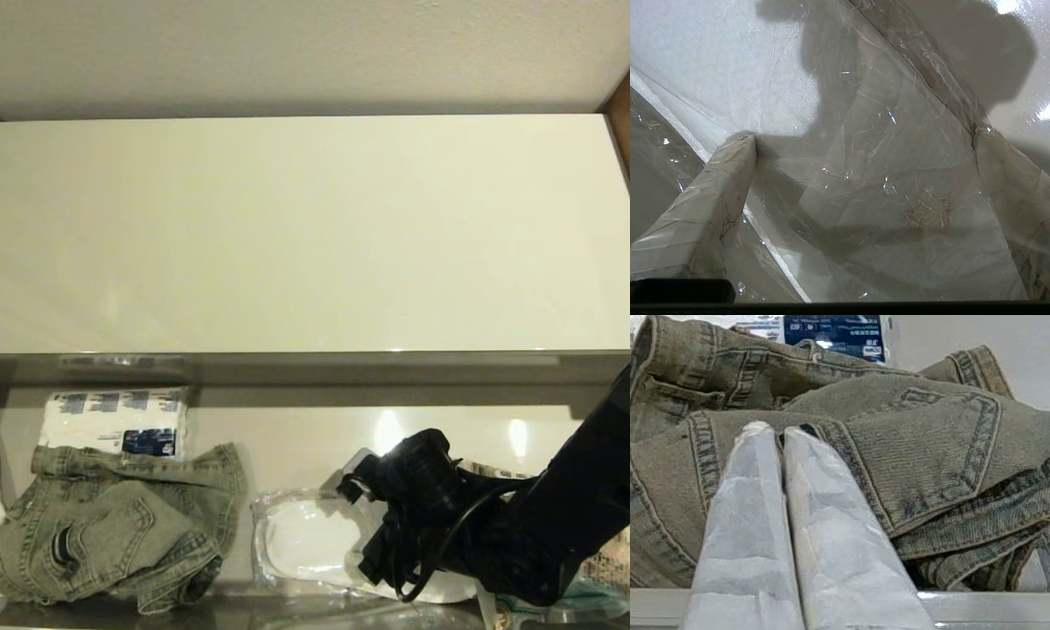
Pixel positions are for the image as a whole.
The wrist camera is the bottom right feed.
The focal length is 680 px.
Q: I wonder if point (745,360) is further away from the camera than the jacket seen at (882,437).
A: yes
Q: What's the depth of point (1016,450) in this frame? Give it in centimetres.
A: about 32.6 cm
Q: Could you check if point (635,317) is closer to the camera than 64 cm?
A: yes
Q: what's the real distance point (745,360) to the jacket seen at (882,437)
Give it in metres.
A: about 0.126 m
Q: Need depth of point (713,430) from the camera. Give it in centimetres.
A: about 35.7 cm
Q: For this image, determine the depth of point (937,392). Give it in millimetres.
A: about 362 mm
